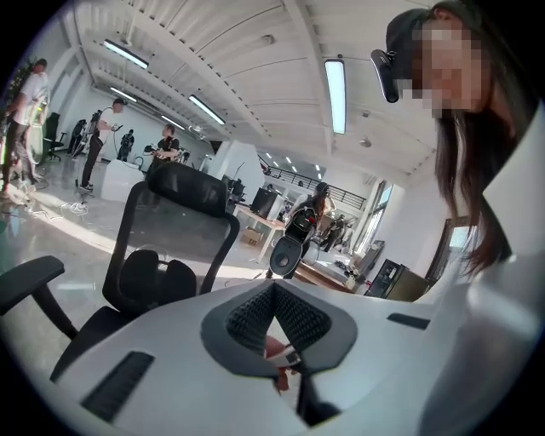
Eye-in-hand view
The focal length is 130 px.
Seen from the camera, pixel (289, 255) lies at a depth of 1.52 m.
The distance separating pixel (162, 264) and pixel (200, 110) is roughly 4.91 m.
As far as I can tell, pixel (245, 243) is 2.94 m from the camera.
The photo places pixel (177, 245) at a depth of 0.44 m.
